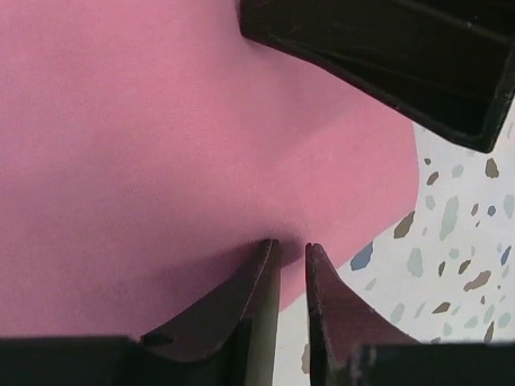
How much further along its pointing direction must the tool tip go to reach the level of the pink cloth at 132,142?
0.5 cm
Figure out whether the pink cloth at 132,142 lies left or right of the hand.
Left
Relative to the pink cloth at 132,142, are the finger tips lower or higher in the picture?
Lower
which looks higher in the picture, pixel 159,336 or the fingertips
The fingertips
